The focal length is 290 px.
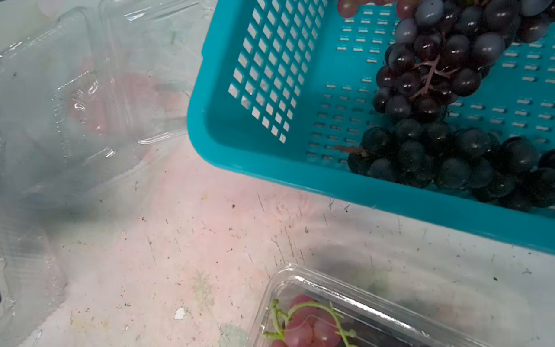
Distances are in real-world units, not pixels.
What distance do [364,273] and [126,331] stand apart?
23.4cm

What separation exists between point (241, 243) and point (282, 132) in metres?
0.101

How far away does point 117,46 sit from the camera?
0.386 meters

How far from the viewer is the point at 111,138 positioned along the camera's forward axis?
34.7 cm

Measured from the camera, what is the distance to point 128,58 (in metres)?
0.375

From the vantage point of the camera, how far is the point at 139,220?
0.306 metres

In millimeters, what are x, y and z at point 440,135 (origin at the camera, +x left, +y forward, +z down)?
(-106, 191, -22)

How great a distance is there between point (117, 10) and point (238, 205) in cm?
30.9

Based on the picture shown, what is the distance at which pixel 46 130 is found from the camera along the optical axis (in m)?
0.383

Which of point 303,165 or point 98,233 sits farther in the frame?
point 98,233

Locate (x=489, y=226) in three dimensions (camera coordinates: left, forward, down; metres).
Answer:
(-0.093, 0.125, 0.022)

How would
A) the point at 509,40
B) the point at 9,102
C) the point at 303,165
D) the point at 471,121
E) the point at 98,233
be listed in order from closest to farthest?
the point at 303,165 → the point at 509,40 → the point at 471,121 → the point at 98,233 → the point at 9,102

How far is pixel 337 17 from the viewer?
0.288 meters

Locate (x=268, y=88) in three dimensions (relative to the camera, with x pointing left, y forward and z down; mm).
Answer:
(6, 231, -59)

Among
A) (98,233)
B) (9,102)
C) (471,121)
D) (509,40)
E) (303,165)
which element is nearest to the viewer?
(303,165)

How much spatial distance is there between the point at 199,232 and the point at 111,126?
6.75 inches

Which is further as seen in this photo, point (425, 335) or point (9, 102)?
point (9, 102)

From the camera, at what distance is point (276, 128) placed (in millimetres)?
250

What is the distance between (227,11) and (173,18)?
0.215 m

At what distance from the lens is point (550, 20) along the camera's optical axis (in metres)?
0.199

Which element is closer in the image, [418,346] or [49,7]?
[418,346]

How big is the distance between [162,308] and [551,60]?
1.250ft

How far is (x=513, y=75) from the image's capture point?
0.765ft
